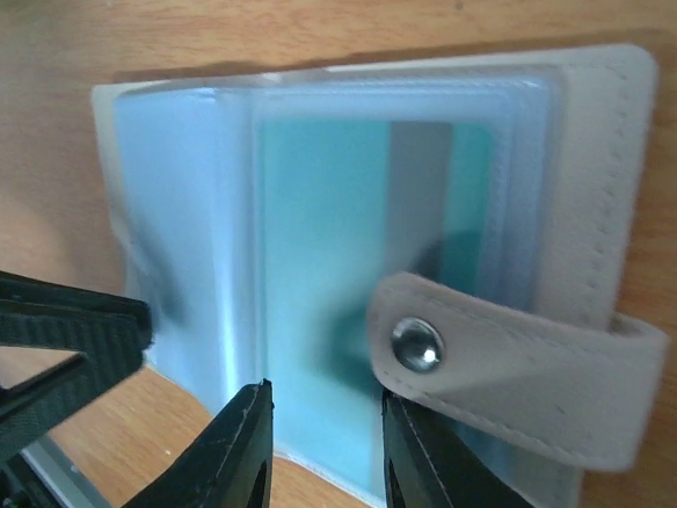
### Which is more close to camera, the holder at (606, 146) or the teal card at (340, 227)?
the holder

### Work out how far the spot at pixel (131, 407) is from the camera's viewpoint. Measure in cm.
approx. 20.0 cm

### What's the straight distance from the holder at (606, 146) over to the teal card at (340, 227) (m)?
approx. 0.050 m

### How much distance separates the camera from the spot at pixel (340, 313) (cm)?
approx. 10.2 cm

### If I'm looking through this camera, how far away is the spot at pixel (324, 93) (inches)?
approx. 3.7 in

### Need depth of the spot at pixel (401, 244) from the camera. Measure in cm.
approx. 8.9 cm

